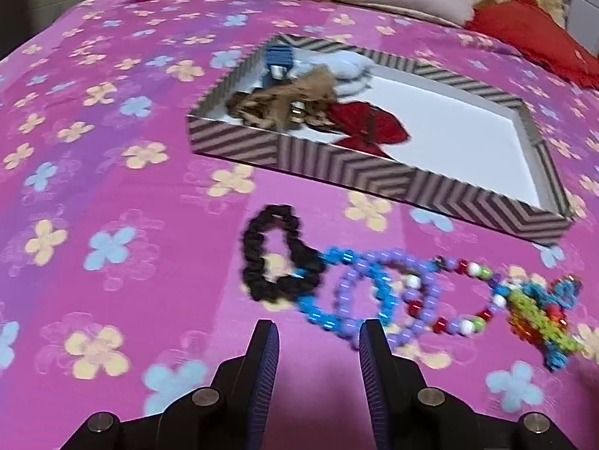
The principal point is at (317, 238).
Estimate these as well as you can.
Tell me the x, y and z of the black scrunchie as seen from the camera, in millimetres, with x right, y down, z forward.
(-17, 27, 197)
